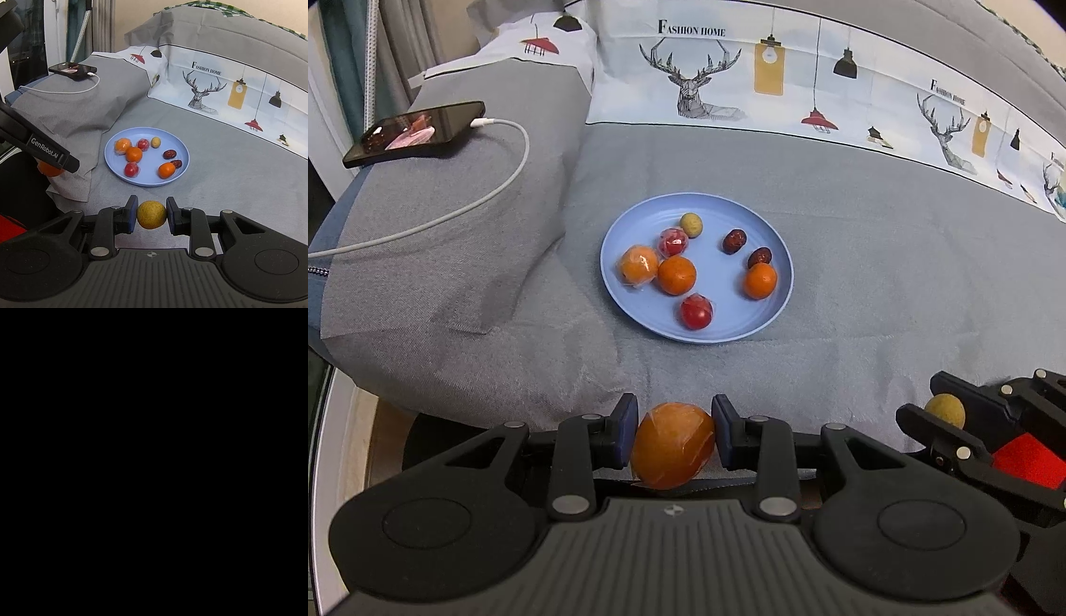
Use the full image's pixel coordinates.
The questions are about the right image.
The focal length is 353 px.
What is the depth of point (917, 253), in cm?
41.8
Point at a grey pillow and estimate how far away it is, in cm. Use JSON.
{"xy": [451, 246], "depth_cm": 20.6}
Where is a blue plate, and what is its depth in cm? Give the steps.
Location: (640, 308)
Endpoints: (600, 268), (793, 268)
Size in the image = 793 − 600 = 193 px
True size ≈ 20.0 cm
Distance = focal length × true size ÷ size in the image = 353 × 20.0 ÷ 193 = 36.6 cm
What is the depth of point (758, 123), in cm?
55.3
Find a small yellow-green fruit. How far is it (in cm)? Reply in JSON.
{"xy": [691, 224], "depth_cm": 38.0}
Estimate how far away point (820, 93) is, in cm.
56.6
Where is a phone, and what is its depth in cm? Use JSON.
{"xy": [415, 133], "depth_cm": 22.5}
